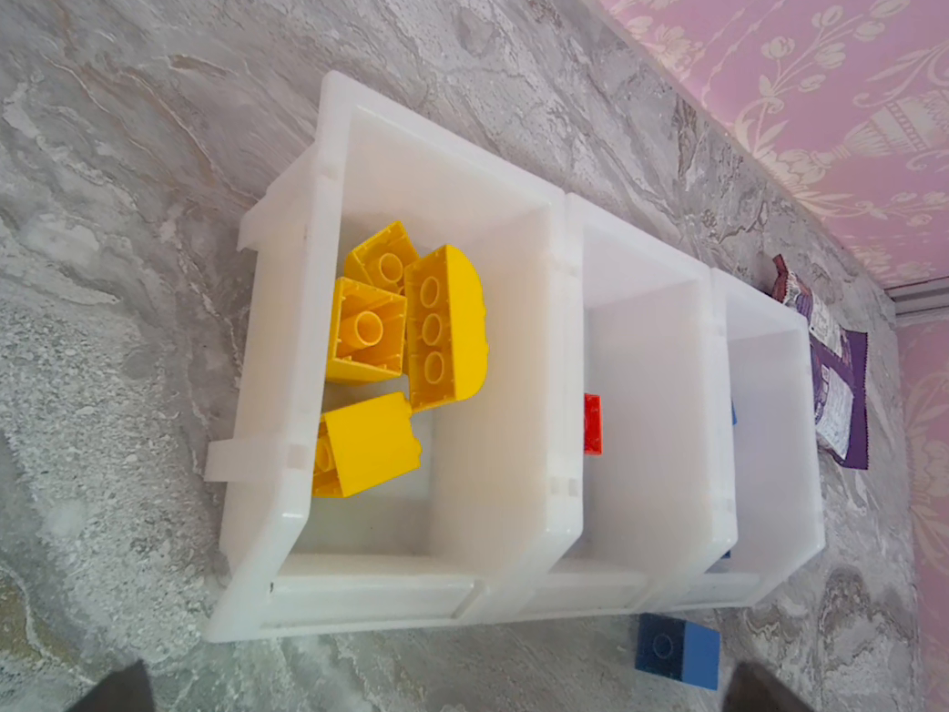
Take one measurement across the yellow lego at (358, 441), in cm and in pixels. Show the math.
True span ≈ 3.1 cm
Edge pixels: (348, 406), (372, 485)
Apparent span = √((372 - 348)² + (485 - 406)²) = 83 px
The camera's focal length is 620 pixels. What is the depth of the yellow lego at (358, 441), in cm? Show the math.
Depth = focal length · true span / apparent span = 620 · 3.1 / 83 = 23.2 cm
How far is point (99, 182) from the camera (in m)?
0.234
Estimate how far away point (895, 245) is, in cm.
72.8
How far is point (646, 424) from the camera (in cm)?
34.8
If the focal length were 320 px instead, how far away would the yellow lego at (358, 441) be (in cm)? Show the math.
Depth = focal length · true span / apparent span = 320 · 3.1 / 83 = 12.0 cm
